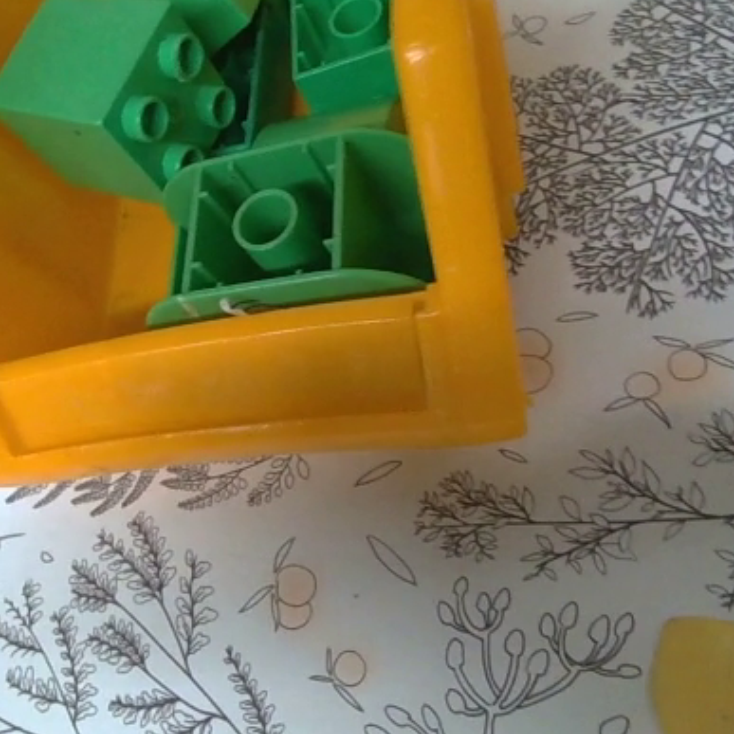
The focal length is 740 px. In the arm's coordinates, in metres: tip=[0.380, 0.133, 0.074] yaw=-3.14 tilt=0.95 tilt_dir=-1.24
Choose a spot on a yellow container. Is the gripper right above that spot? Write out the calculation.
Yellow container: at (8, 283)
Going straight down, the gripper lands at: (419, 679)
Error right in the image ≈ -0.077 m
Error up in the image ≈ 0.085 m
Image right, in the arm's axes = (cos(yaw), sin(yaw)) = (cos(-3.14), sin(-3.14)) = (-1.000, -0.002)
Image up, in the arm's axes = (-sin(yaw), cos(yaw)) = (0.002, -1.000)
Move = error right * image right + error up * image up = -0.077 * (-1.000, -0.002) + 0.085 * (0.002, -1.000) = (0.077, -0.085) m
Goal = tip + move = (0.380, 0.133) + (0.077, -0.085) = (0.457, 0.048) m
Length of the move = sqrt(0.077^2 + (-0.085)^2) = 0.115 m
Lined up (within 0.02 m)? 0.115 >= 0.02, so no
